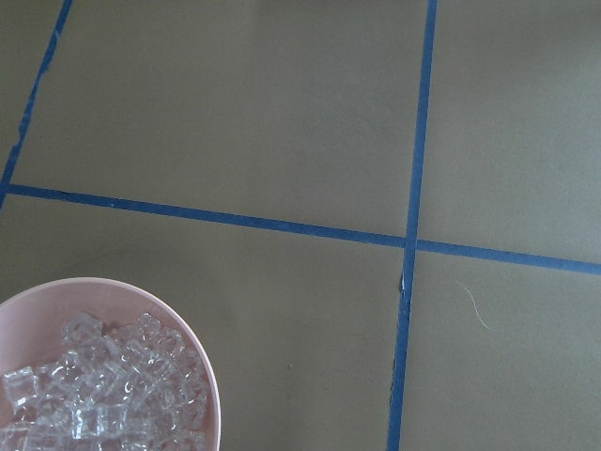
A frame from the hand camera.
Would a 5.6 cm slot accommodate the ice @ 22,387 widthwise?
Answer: yes
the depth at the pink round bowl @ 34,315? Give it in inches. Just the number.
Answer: 12.9
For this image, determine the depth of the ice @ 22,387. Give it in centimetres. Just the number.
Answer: 33.8
